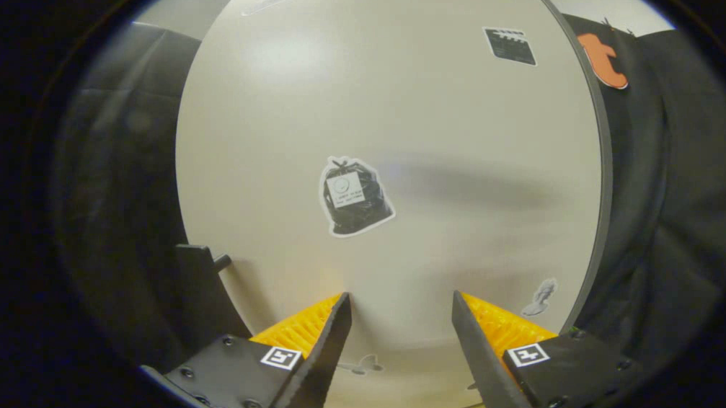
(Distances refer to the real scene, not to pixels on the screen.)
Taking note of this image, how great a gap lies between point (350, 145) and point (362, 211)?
47 millimetres

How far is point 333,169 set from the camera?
0.476 ft

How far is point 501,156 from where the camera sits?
5.43 inches

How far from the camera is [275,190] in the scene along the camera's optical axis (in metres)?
0.149

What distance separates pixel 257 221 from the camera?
154 millimetres

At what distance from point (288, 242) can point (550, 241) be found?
20.3 cm

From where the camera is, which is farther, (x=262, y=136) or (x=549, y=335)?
(x=262, y=136)

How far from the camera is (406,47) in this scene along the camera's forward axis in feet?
0.420

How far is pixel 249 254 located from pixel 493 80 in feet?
0.750

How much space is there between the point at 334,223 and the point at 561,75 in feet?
0.781

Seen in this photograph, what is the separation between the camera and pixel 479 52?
0.409 feet

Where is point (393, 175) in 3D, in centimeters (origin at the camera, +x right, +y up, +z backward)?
(1.8, 2.0, -14.4)

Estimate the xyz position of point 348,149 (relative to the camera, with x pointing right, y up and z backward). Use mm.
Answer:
(-10, 38, -143)

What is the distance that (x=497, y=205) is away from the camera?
14.4 centimetres

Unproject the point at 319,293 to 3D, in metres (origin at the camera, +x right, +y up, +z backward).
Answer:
(-0.034, -0.075, -0.161)

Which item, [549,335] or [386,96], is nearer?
[549,335]

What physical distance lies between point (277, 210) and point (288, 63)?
0.389 feet

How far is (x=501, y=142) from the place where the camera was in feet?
0.447

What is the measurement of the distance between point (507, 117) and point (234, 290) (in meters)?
0.262

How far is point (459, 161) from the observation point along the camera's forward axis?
14.0 centimetres
